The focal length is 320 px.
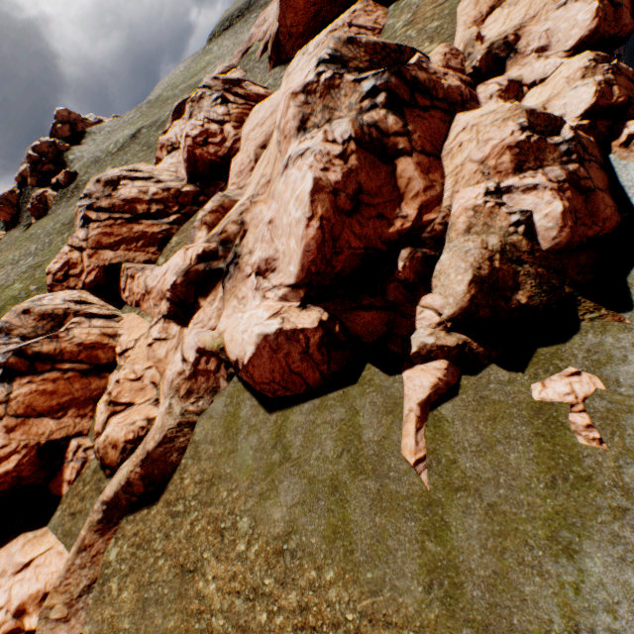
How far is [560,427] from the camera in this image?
8891mm

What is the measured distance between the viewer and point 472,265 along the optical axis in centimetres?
1045

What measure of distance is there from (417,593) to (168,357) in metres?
17.5

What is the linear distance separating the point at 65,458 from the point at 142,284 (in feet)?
42.9

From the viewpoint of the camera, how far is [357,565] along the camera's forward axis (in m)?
9.61

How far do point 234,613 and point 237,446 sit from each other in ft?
18.1

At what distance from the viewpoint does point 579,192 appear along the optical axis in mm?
10523

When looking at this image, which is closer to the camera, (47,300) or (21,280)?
(47,300)

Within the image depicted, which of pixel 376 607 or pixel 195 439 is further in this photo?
pixel 195 439

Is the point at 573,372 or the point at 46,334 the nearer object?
the point at 573,372

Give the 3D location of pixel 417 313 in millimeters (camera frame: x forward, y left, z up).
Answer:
(12148, -3853, 133)

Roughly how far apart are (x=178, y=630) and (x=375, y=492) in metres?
8.90

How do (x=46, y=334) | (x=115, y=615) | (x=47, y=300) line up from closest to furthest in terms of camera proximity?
(x=115, y=615)
(x=46, y=334)
(x=47, y=300)

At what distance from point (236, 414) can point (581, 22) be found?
79.1 feet

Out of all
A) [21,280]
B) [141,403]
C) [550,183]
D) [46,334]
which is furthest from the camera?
[21,280]

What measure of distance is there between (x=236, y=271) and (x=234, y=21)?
77859 millimetres

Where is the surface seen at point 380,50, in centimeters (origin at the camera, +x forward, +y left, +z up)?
(1675, -338, 1411)

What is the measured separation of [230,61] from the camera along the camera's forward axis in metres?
55.1

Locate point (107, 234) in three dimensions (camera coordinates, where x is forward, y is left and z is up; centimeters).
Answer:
(2936, 1940, 766)

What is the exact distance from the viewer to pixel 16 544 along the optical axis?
17.1 meters

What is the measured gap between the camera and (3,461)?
59.1ft

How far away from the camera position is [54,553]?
16078 mm

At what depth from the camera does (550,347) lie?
9984 millimetres
